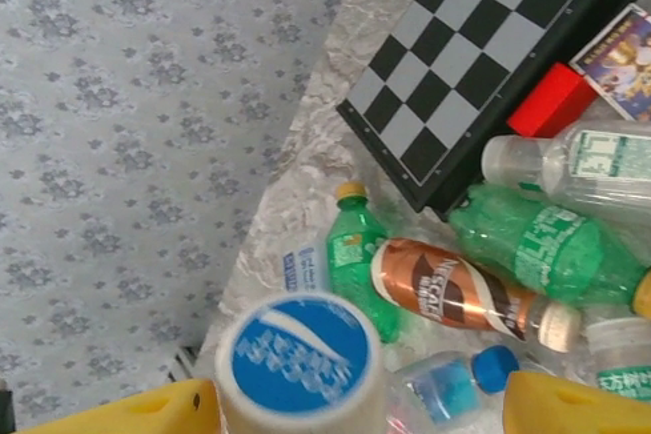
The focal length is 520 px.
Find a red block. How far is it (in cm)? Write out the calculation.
Location: (551, 100)
Endpoints: (524, 136), (580, 76)
Span in pixels = √((580 - 524)² + (136 - 76)²) = 82 px
Real span ≈ 5.9 cm
Distance from the camera = focal length × real span / span in pixels = 520 × 5.9 / 82 = 37.4 cm
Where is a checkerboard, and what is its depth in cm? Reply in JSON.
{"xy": [542, 4], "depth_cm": 41.0}
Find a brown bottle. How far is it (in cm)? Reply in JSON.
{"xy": [454, 281], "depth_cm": 39.1}
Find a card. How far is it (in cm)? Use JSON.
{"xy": [649, 57], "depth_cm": 36.2}
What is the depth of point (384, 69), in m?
0.528
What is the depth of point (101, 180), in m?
0.633
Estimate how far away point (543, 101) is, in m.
0.400
